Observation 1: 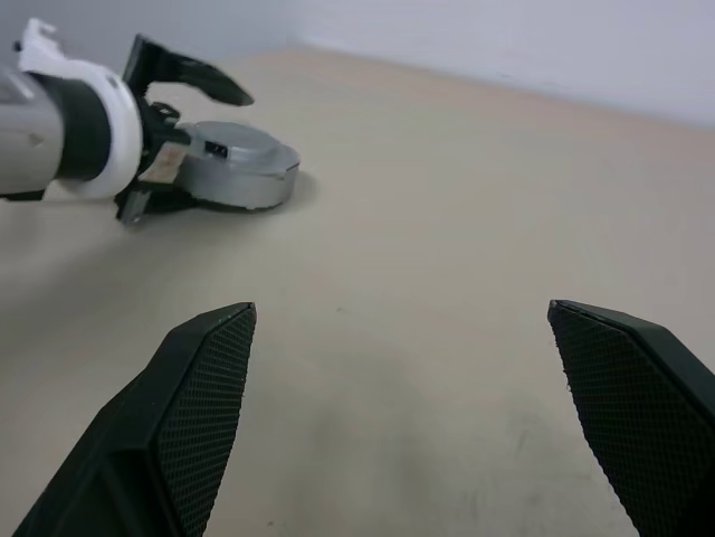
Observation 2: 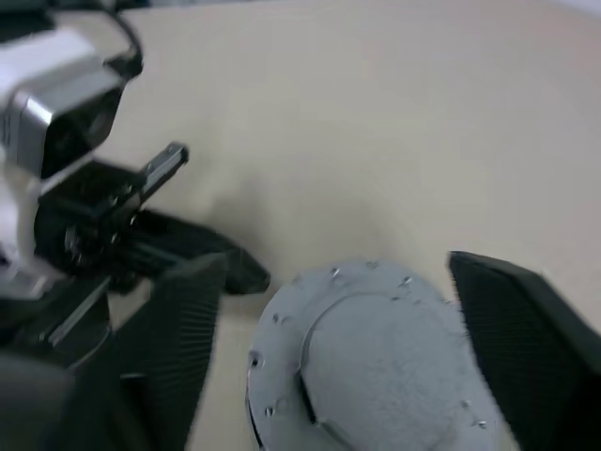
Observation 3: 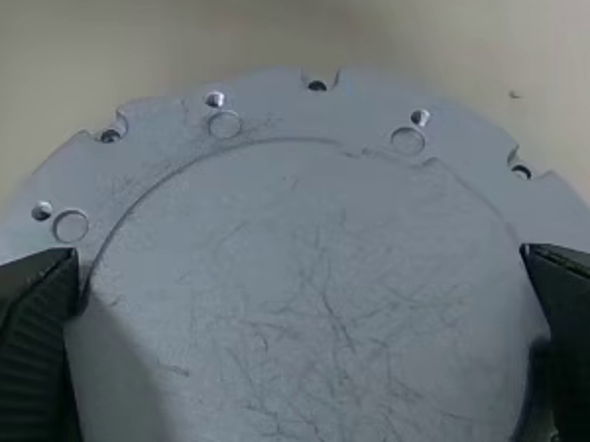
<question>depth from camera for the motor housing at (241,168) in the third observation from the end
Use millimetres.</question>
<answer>roughly 274 millimeters</answer>
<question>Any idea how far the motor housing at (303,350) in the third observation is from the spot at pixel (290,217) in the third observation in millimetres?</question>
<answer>roughly 17 millimeters</answer>
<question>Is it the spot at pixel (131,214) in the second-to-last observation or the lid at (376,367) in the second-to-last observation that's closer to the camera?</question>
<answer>the lid at (376,367) in the second-to-last observation</answer>
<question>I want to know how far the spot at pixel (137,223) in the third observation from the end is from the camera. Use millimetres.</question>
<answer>roughly 284 millimeters</answer>
